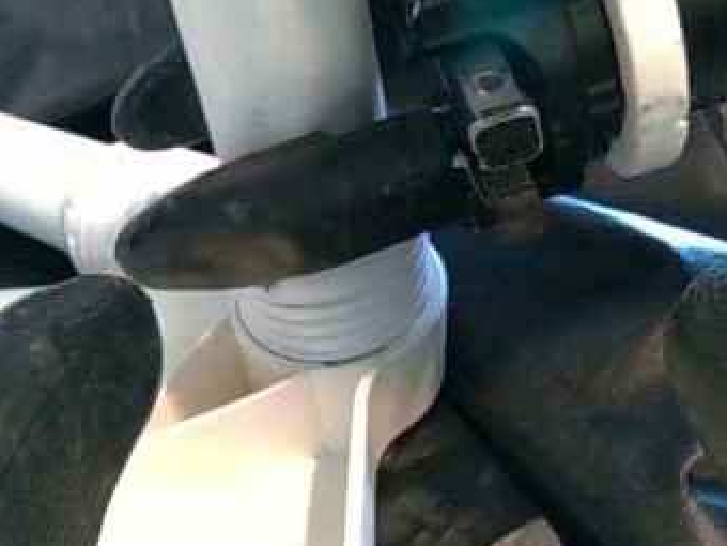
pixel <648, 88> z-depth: 0.142m
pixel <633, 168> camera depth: 0.157m
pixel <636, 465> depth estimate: 0.174m
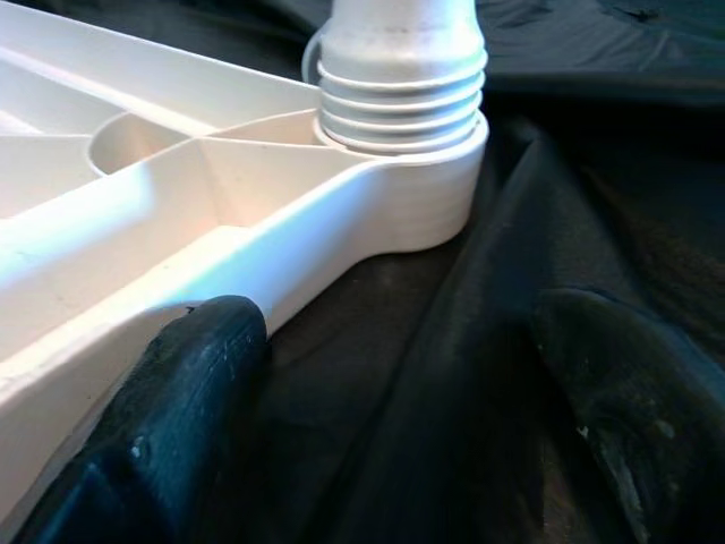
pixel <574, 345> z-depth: 0.083m
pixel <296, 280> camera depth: 0.115m
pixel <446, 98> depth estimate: 0.116m
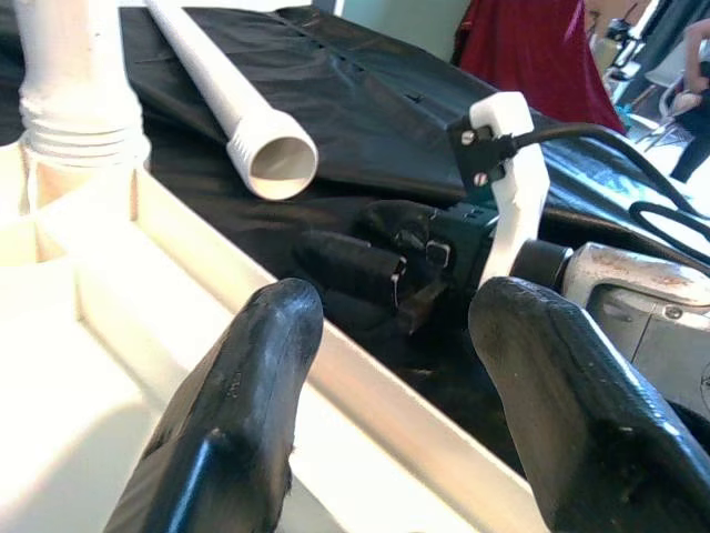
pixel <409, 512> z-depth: 0.142m
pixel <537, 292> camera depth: 0.085m
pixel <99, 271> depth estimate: 0.172m
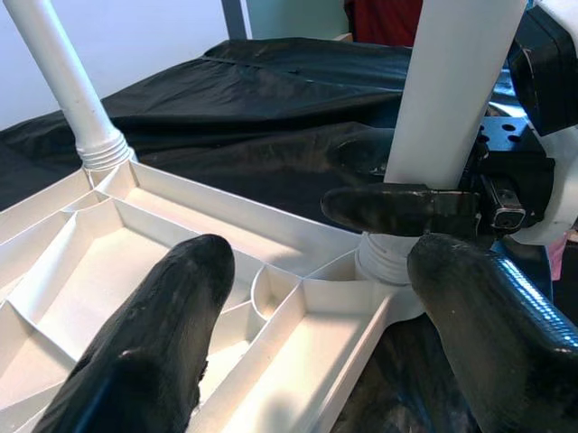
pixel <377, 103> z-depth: 0.427m
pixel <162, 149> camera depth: 0.440m
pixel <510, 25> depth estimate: 0.123m
